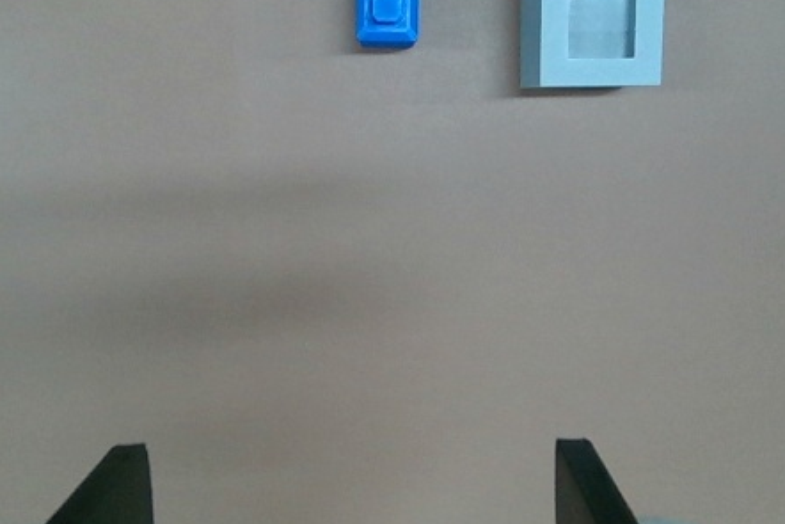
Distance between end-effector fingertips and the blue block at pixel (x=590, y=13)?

It's 43.1 centimeters.

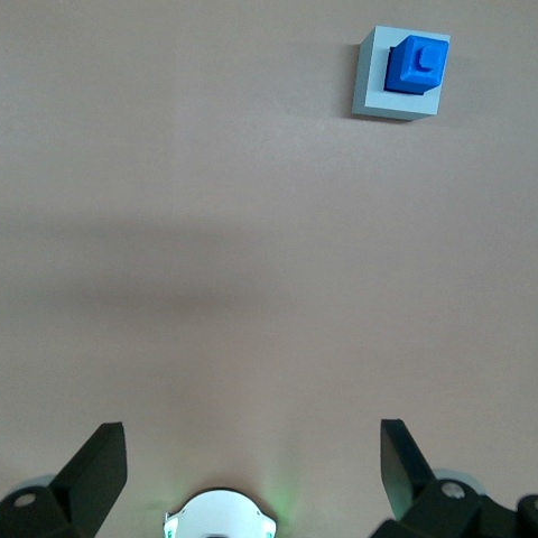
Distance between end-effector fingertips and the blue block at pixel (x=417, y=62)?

It's 43.3 centimeters.

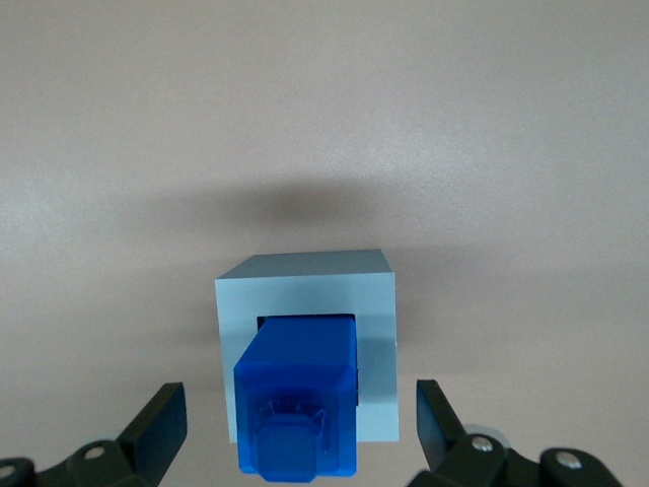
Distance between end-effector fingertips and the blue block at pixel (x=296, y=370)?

It's 1.2 centimeters.

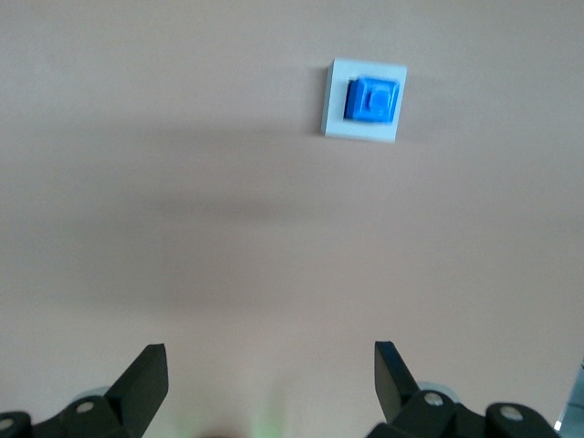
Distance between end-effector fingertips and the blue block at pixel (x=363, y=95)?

It's 30.5 centimeters.

